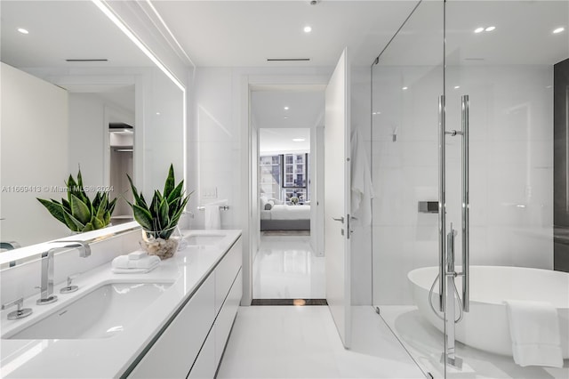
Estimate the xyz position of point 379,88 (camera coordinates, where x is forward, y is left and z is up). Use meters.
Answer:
(2.57, -0.85, 0.91)

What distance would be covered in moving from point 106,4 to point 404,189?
84.6 inches

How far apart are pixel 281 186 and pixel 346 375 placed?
8.40 m

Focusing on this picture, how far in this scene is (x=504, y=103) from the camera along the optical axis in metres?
1.17

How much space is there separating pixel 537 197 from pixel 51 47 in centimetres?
198

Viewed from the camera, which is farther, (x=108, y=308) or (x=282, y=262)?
(x=282, y=262)

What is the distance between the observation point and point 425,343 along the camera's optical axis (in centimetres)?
182

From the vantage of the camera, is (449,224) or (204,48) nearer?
(449,224)

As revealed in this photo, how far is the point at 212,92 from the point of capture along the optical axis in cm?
279

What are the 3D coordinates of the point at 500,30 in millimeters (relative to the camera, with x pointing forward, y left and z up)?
(1200, -907, 667)

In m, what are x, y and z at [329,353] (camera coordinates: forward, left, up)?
(2.01, -0.32, -1.16)

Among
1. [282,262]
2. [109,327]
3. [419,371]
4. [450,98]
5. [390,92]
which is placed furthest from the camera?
[282,262]

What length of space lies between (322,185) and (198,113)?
7.89 feet

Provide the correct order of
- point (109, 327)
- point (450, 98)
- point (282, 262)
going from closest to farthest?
point (109, 327), point (450, 98), point (282, 262)

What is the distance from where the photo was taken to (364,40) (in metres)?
2.31

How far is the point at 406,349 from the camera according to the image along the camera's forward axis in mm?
2051

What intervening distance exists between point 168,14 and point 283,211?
18.5ft

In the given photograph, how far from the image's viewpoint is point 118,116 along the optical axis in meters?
1.64

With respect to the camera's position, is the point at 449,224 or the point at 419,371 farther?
the point at 419,371

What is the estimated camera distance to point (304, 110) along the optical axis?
4359 mm

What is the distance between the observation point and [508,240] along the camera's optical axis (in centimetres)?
118

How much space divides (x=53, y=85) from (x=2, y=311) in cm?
87

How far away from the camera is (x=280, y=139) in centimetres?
750
